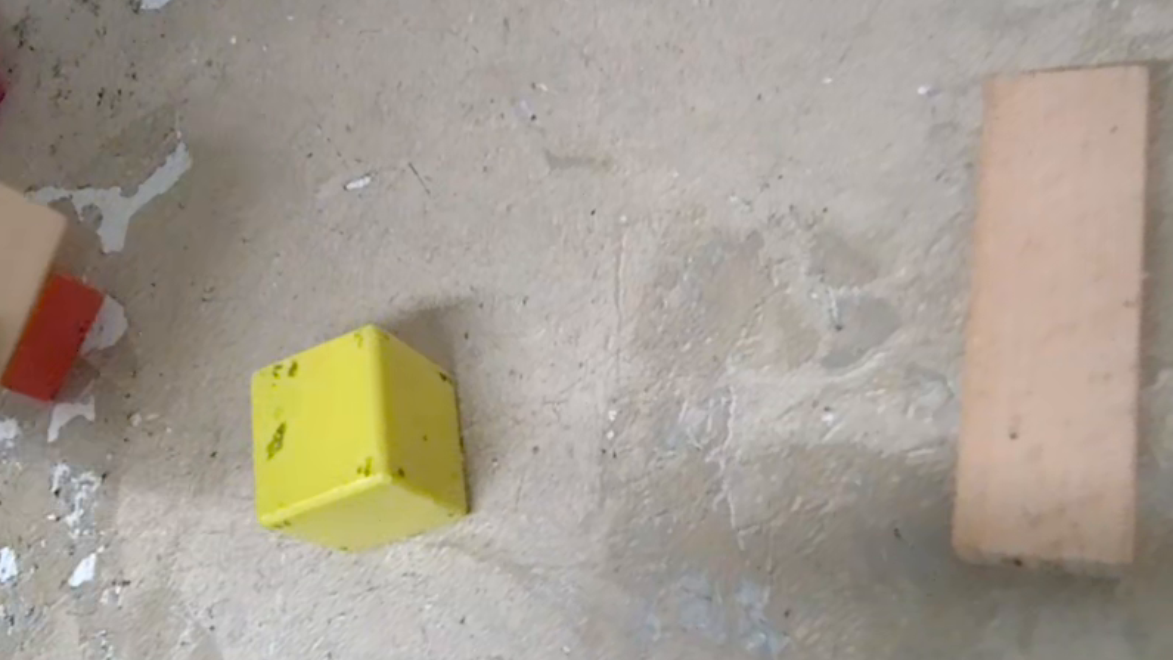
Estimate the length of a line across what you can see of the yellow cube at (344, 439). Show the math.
True span ≈ 3.8 cm
Endpoints: (253, 449), (457, 428)
Span in the image = √((457 − 253)² + (449 − 428)²) = 205 px
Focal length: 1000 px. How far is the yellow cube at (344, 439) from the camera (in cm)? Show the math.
Distance from the camera = focal length × true span ÷ span in the image = 1000 × 3.8 ÷ 205 = 18.5 cm
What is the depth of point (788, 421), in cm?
17.9
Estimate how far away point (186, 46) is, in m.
0.268
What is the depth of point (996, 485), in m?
0.150
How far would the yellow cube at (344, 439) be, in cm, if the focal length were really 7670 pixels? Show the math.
Distance from the camera = focal length × true span ÷ span in the image = 7670 × 3.8 ÷ 205 = 142.2 cm
